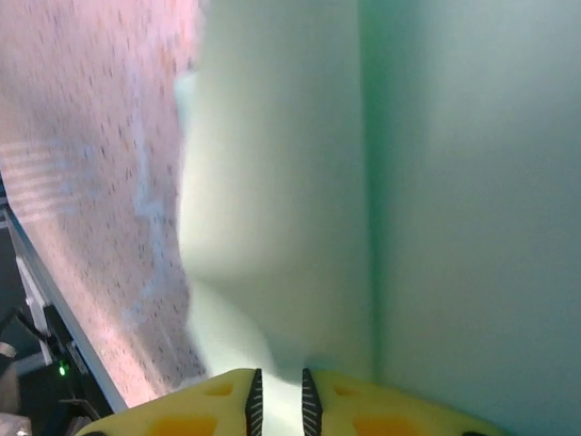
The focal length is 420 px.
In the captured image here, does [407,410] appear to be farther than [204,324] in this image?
No

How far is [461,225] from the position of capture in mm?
63

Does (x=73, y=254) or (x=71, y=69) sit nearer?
(x=71, y=69)

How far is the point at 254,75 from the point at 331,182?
1.17 inches

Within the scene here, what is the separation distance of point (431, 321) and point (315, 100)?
0.146ft

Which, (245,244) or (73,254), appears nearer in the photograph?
(245,244)

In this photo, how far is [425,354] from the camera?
74 mm

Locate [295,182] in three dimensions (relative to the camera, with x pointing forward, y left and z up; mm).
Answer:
(88, -1, 7)

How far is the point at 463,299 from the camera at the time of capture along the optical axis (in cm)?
6.5

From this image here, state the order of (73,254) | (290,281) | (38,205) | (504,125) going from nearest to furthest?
(504,125) → (290,281) → (73,254) → (38,205)

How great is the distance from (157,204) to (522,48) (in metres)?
0.12

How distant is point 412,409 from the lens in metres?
0.07

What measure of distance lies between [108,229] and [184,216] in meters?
0.09

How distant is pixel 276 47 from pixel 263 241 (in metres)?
0.04

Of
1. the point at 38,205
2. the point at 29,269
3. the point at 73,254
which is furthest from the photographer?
the point at 29,269

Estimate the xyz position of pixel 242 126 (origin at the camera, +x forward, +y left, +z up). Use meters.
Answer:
(0.097, 0.011, 0.021)

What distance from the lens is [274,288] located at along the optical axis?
10.4 centimetres

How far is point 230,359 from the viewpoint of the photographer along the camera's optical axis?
0.441ft

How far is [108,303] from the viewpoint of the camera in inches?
9.60

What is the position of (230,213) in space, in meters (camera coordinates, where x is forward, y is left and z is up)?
(0.111, 0.016, 0.001)

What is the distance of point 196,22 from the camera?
3.98 inches

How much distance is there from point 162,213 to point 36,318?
1.766 feet

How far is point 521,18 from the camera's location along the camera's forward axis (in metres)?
0.05
